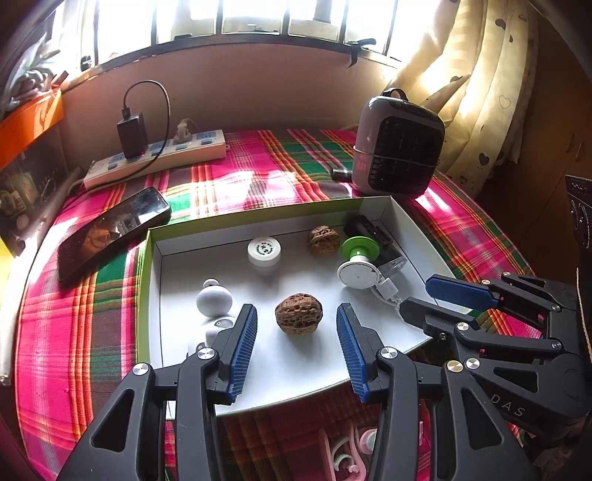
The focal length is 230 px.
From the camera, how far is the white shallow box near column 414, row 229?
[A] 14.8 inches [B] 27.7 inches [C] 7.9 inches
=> C
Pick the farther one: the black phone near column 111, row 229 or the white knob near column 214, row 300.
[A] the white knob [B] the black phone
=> B
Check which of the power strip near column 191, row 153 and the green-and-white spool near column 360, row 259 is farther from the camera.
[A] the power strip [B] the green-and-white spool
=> A
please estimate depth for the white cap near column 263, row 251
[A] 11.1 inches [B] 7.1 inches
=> B
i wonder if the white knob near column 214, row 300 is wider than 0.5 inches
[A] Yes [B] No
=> A
